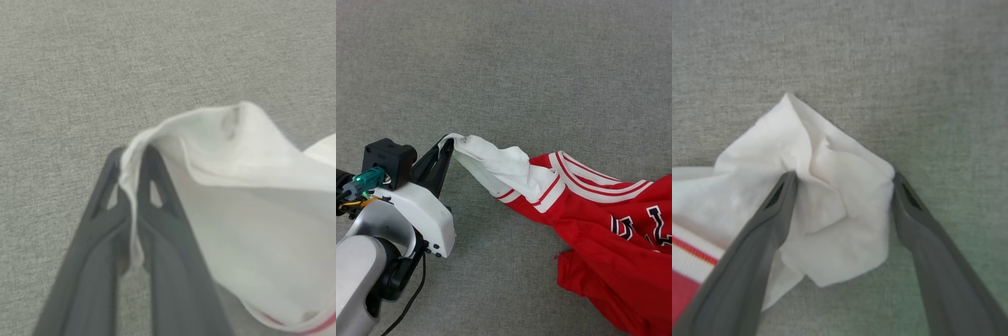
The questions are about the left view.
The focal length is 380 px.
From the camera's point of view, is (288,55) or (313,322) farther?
(288,55)

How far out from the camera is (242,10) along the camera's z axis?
0.29 m

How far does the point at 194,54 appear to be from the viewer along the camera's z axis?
10.02 inches

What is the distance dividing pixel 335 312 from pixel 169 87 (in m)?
0.15

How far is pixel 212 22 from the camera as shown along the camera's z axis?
27.6 cm

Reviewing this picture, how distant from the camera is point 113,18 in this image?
0.27m

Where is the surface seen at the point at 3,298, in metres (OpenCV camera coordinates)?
(-0.072, 0.057, 0.168)

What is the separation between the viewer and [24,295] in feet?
0.56

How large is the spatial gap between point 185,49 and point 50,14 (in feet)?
0.35

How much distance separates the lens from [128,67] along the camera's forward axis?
0.24m

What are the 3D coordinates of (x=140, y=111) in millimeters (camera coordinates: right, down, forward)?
(-17, -34, 225)

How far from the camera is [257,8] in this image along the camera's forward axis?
0.29m

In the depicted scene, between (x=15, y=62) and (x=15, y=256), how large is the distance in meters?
0.13

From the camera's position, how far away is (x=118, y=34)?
263mm

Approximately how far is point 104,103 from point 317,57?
0.15 meters

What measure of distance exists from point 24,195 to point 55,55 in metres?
0.10

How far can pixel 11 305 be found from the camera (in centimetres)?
16.7

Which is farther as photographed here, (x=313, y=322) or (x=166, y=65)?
(x=166, y=65)

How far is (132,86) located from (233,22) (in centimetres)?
10.1

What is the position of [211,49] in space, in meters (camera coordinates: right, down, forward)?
(0.030, -0.082, 0.258)
